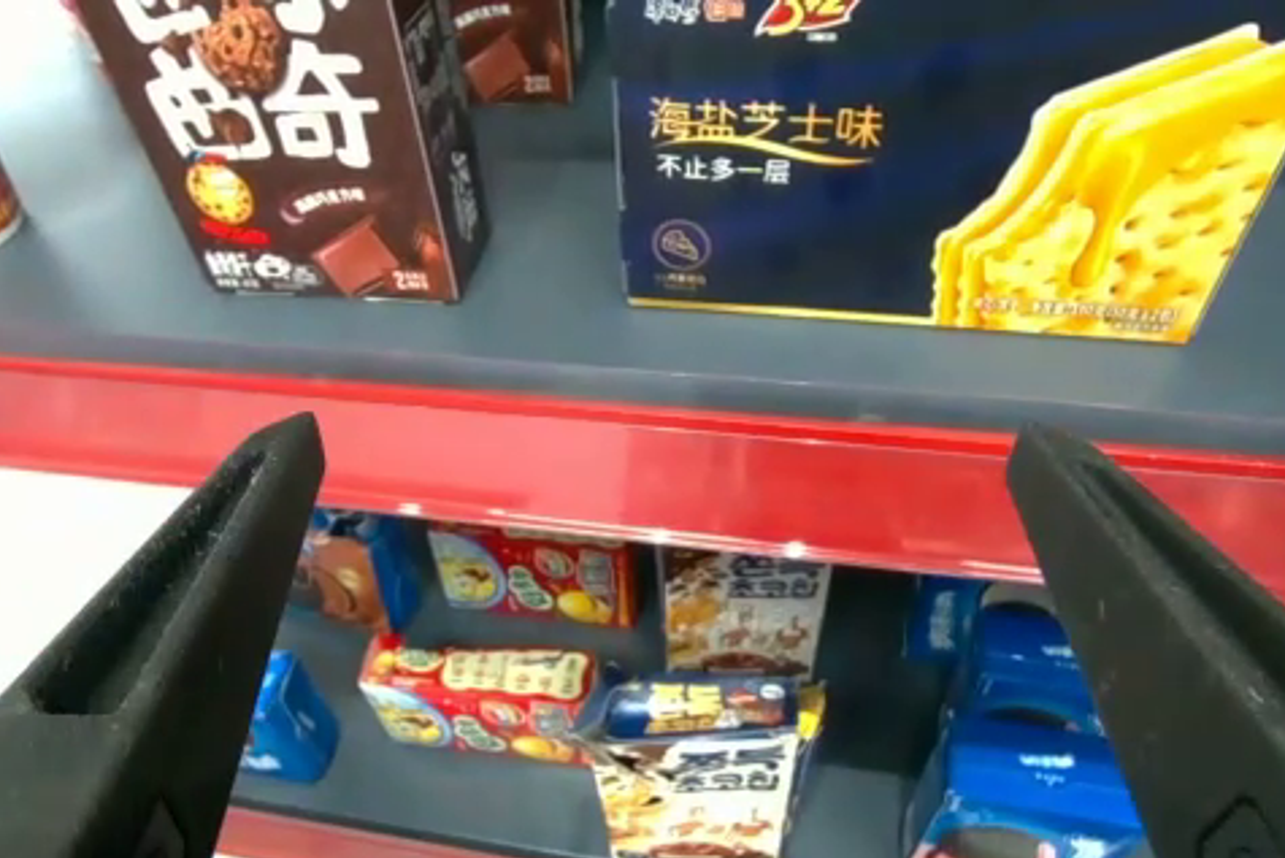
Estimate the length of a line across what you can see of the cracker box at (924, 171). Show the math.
Real size ≈ 15.5 cm
Endpoints: (623, 171), (1275, 171)
Apparent size = 1275 − 623 = 652 px
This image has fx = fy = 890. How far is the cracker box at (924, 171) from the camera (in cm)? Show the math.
Distance = focal length × real size / apparent size = 890 × 15.5 / 652 = 21.2 cm
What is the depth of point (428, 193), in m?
0.252
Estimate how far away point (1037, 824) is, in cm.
43.0
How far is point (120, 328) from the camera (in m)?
0.286
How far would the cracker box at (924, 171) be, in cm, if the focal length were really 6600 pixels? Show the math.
Distance = focal length × real size / apparent size = 6600 × 15.5 / 652 = 156.9 cm
